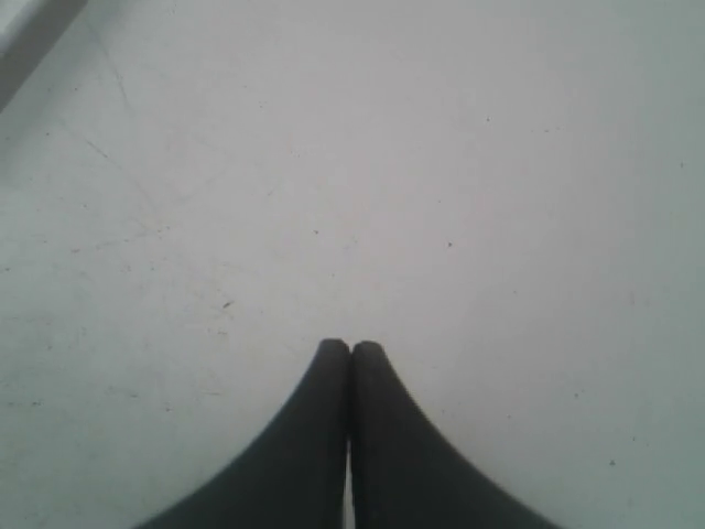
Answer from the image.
Tell me the distance from the viewpoint to the spot at (x=201, y=132). -> 23.1 cm
What's the distance to the spot at (x=176, y=36) from the camera position? -> 24.3 cm
The spot at (x=695, y=262) vs the spot at (x=238, y=430): is the first one nearer the camera? (Y/N) -> N
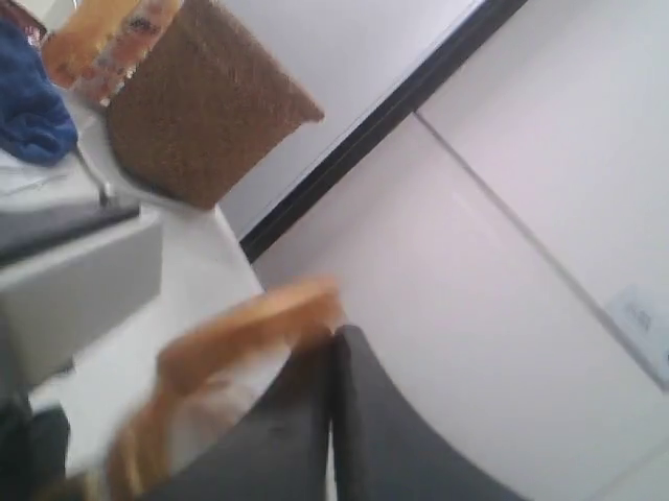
Tell me the distance from the viewpoint to the spot at (x=446, y=173). -> 120.6 cm
What's the distance to the spot at (x=464, y=423) from the camera position? -> 103.9 cm
The spot at (x=639, y=175) vs the spot at (x=291, y=56): is the first one nearer the camera? (Y/N) -> Y
